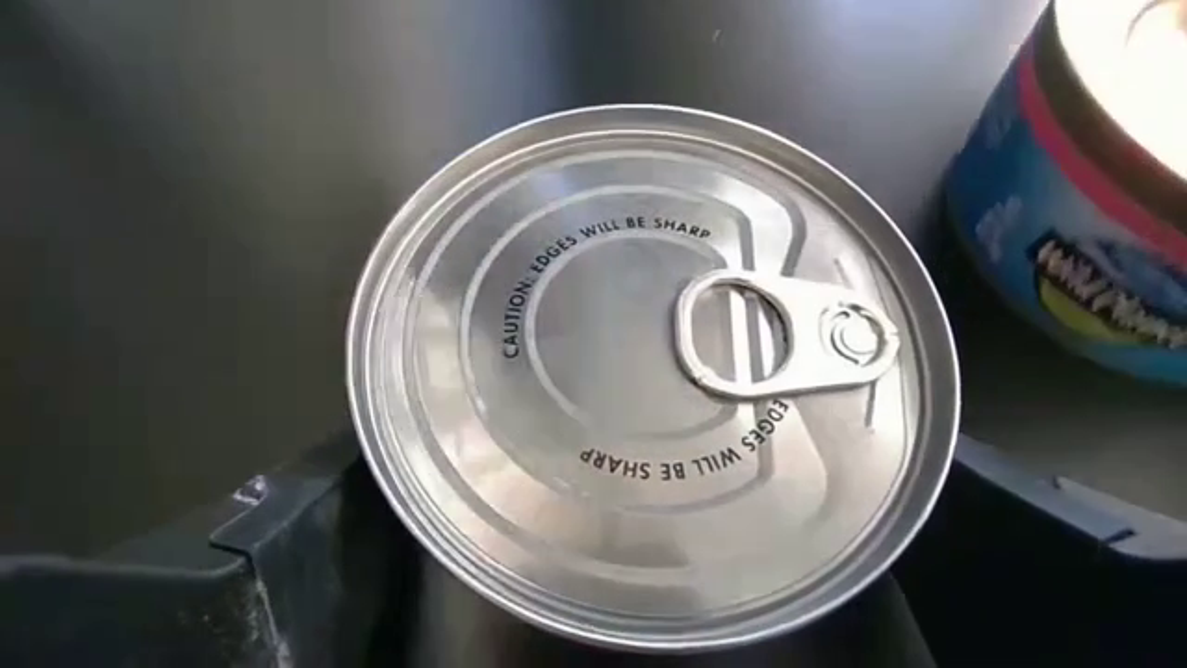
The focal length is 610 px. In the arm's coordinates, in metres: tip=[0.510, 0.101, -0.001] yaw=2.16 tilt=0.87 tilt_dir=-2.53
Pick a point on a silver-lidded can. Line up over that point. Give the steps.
Silver-lidded can: pixel (653, 381)
Going straight down, the gripper lands at: (654, 437)
Gap right in the picture ≈ -0.002 m
Gap up in the picture ≈ -0.002 m
Picture right, in the arm's axes = (cos(yaw), sin(yaw)) = (cos(2.16), sin(2.16)) = (-0.556, 0.831)
Picture up, in the arm's axes = (-sin(yaw), cos(yaw)) = (-0.831, -0.556)
Move = gap right × picture right + gap up × picture up = -0.002 × (-0.556, 0.831) + (-0.002) × (-0.831, -0.556) = (0.003, -0.001) m
New position = tip + move = (0.510, 0.101) + (0.003, -0.001) = (0.513, 0.100) m
Distance to move = √(0.003² + (-0.001)²) = 0.003 m
Lined up to begin with (within 0.02 m)? 0.003 < 0.02, so yes
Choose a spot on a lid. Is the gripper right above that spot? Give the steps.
Lid: pixel (1123, 36)
Going straight down, the gripper lands at: (654, 437)
Gap right in the picture ≈ 0.079 m
Gap up in the picture ≈ 0.058 m
Picture right, in the arm's axes = (cos(yaw), sin(yaw)) = (cos(2.16), sin(2.16)) = (-0.556, 0.831)
Picture up, in the arm's axes = (-sin(yaw), cos(yaw)) = (-0.831, -0.556)
Move = gap right × picture right + gap up × picture up = 0.079 × (-0.556, 0.831) + 0.058 × (-0.831, -0.556) = (-0.092, 0.033) m
New position = tip + move = (0.510, 0.101) + (-0.092, 0.033) = (0.418, 0.134) m
Distance to move = √((-0.092)² + 0.033²) = 0.098 m
Lined up (within 0.02 m)? 0.098 ≥ 0.02, so no
